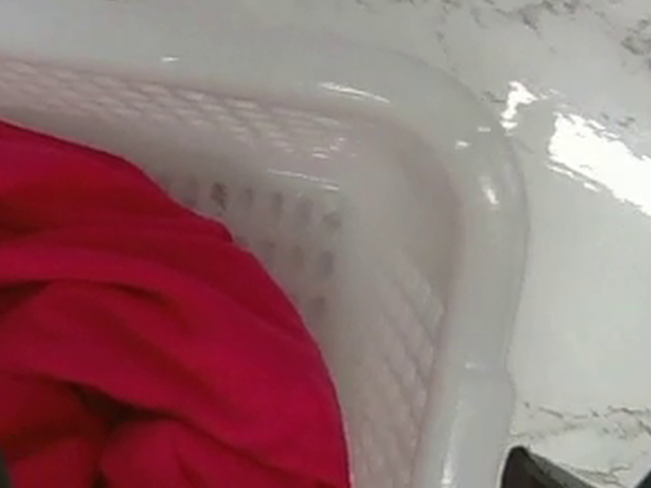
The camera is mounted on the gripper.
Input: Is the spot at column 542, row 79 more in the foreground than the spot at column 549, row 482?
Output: No
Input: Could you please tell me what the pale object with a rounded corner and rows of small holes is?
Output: It is a white plastic basket.
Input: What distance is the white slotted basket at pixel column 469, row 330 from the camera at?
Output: About 18.7 cm from the camera.
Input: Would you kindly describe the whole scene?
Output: A white plastic basket with perforated sides sits on a glossy, white marble-patterned surface, with light reflecting off it on the right. A bunched-up piece of red fabric is at the left, and small dark parts, probably of the gripper, show at the bottom edge.
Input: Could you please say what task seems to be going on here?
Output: The gripper seems to be putting a piece of cloth into a container or taking it out.
